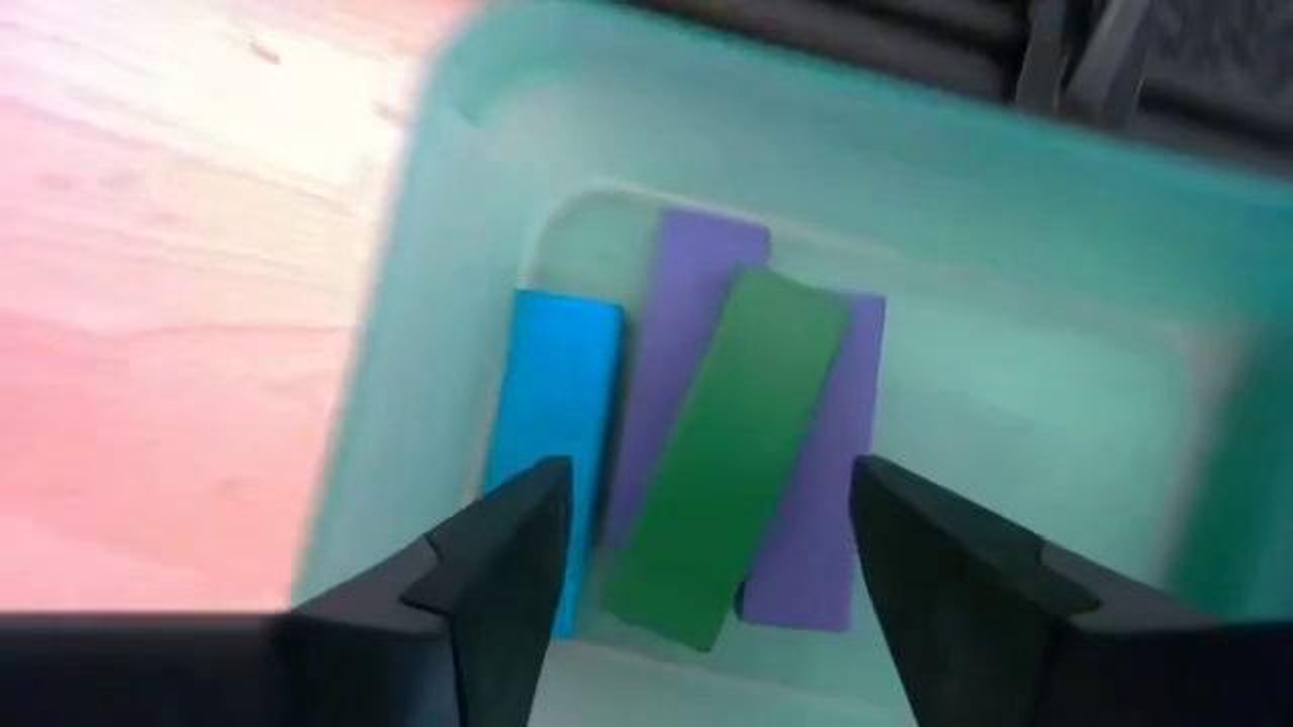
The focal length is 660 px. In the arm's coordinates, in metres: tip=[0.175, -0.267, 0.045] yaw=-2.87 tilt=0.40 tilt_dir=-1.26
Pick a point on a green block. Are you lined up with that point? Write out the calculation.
Green block: pixel (724, 471)
Spot straight below the gripper: (704, 463)
Offset right in the picture ≈ 0.005 m
Offset up in the picture ≈ -0.001 m
Picture right, in the arm's axes = (cos(yaw), sin(yaw)) = (cos(-2.87), sin(-2.87)) = (-0.963, -0.268)
Picture up, in the arm's axes = (-sin(yaw), cos(yaw)) = (0.268, -0.963)
Move = offset right * picture right + offset up * picture up = 0.005 * (-0.963, -0.268) + (-0.001) * (0.268, -0.963) = (-0.005, 0.000) m
Goal = tip + move = (0.175, -0.267) + (-0.005, 0.000) = (0.170, -0.267) m
Distance to move = sqrt((-0.005)^2 + 0.000^2) = 0.005 m
Lined up (within 0.02 m)? 0.005 < 0.02, so yes
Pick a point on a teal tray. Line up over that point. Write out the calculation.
Teal tray: pixel (1075, 259)
Spot straight below the gripper: (704, 463)
Offset right in the picture ≈ 0.090 m
Offset up in the picture ≈ 0.048 m
Picture right, in the arm's axes = (cos(yaw), sin(yaw)) = (cos(-2.87), sin(-2.87)) = (-0.963, -0.268)
Picture up, in the arm's axes = (-sin(yaw), cos(yaw)) = (0.268, -0.963)
Move = offset right * picture right + offset up * picture up = 0.090 * (-0.963, -0.268) + 0.048 * (0.268, -0.963) = (-0.074, -0.070) m
Goal = tip + move = (0.175, -0.267) + (-0.074, -0.070) = (0.101, -0.337) m
Distance to move = sqrt((-0.074)^2 + (-0.070)^2) = 0.102 m
Lined up to begin with (within 0.02 m)? 0.102 >= 0.02, so no
